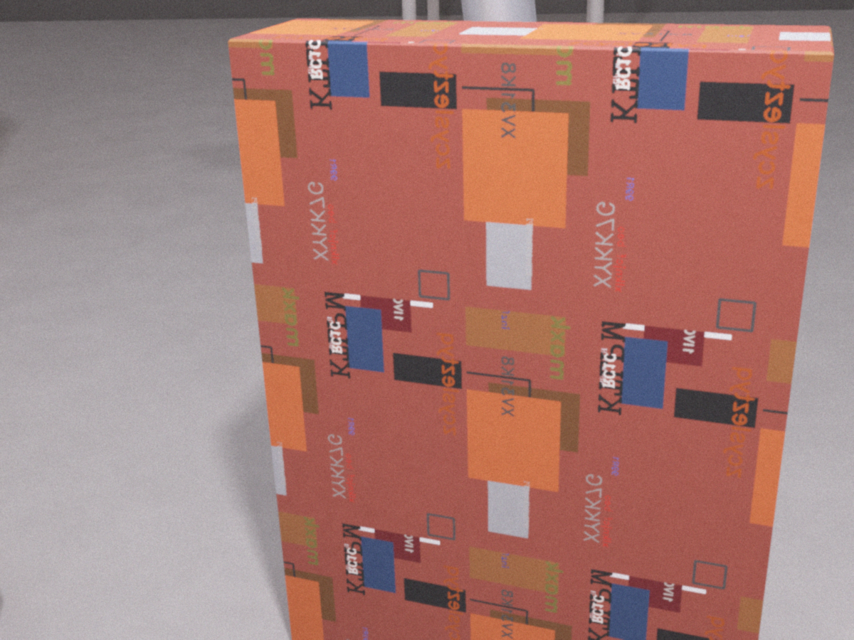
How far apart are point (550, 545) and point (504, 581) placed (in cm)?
2.9

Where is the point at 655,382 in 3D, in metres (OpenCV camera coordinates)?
(0.080, 0.022, 0.356)

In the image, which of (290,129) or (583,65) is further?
(290,129)

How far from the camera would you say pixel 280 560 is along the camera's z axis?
0.530 meters

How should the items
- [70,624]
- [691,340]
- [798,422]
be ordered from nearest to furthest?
[691,340] < [70,624] < [798,422]

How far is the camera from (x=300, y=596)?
45.4 cm

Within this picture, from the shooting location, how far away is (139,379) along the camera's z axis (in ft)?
2.393

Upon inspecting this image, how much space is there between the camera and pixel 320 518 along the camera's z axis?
0.432 metres

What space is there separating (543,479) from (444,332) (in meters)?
0.069

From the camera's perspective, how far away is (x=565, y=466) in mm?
382

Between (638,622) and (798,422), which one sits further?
(798,422)

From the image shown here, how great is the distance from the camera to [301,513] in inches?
17.11

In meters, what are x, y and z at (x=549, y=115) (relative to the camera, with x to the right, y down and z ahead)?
(0.040, -0.067, 0.331)

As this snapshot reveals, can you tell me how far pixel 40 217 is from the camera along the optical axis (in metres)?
1.095

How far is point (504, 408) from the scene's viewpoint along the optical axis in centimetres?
38.0

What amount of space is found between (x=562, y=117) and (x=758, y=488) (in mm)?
149

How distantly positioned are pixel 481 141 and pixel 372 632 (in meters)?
0.230

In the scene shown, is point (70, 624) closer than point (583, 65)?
No

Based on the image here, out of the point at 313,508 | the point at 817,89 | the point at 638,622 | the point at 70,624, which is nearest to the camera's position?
the point at 817,89

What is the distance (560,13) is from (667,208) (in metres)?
2.349

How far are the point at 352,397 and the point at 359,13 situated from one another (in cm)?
236.3

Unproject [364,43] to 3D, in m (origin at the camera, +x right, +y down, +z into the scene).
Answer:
(-0.021, -0.094, 0.343)

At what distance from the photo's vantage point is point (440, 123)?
34.4 cm
